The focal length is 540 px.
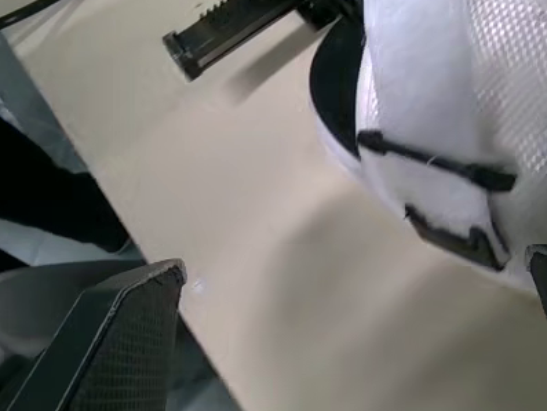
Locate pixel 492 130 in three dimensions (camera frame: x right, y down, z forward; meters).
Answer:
(0.040, -0.014, 0.097)

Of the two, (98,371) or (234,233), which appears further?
(234,233)

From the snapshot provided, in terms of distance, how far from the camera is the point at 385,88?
103 millimetres

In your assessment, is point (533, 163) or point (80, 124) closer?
point (533, 163)

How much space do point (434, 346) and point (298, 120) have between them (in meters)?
0.092

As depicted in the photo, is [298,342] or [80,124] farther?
[80,124]

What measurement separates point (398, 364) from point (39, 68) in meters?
0.217

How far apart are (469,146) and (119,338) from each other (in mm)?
69

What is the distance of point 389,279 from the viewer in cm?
15.1

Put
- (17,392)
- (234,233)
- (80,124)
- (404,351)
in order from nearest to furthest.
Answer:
(17,392), (404,351), (234,233), (80,124)

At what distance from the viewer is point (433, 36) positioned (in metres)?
0.095

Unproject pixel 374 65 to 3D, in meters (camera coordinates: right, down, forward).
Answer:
(0.019, -0.027, 0.103)

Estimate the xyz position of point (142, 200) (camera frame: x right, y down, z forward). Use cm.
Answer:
(-4.7, -0.2, 20.1)

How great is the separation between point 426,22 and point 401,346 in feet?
0.275

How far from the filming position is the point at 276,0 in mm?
161

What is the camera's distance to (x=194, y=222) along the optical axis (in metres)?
0.188

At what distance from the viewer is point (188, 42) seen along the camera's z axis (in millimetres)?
159

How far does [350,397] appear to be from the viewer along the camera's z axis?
13.9 centimetres

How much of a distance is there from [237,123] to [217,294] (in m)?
0.066

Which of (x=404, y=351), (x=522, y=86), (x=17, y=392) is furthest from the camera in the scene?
(x=404, y=351)

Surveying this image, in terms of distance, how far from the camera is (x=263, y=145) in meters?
0.192

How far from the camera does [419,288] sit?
146 mm
